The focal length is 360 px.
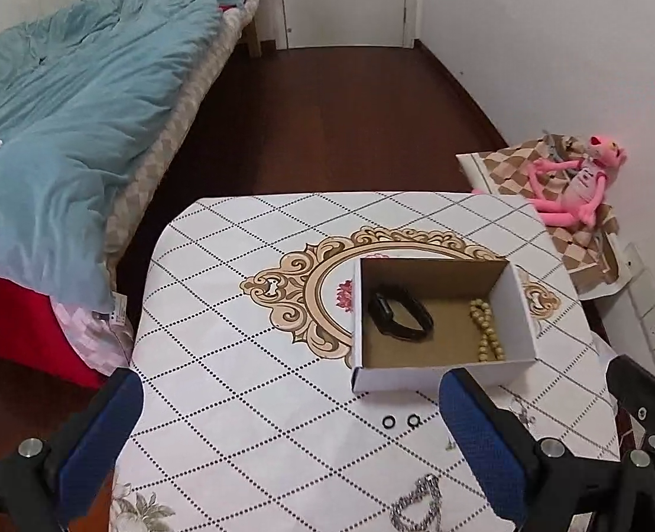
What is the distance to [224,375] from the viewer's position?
1.194 feet

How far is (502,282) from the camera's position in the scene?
0.380 m

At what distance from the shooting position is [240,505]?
280 mm

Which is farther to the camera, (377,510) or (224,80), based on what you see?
(224,80)

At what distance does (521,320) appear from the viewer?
33.5 cm

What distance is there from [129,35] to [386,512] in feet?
4.206

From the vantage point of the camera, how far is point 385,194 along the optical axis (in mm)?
535

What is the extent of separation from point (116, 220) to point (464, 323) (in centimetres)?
53.8

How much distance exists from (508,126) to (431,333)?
122.7cm

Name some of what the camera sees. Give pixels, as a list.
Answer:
- band (400,316)

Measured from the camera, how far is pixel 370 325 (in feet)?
1.310

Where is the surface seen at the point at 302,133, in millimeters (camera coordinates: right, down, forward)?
(-95, -552, 1451)

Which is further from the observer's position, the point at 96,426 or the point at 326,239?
the point at 326,239

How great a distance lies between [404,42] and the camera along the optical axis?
6.907ft

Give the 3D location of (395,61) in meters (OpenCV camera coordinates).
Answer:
(0.453, -1.272, 1.993)

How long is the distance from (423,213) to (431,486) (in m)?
0.362

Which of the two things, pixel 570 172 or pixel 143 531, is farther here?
pixel 570 172

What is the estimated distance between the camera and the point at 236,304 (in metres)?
0.419
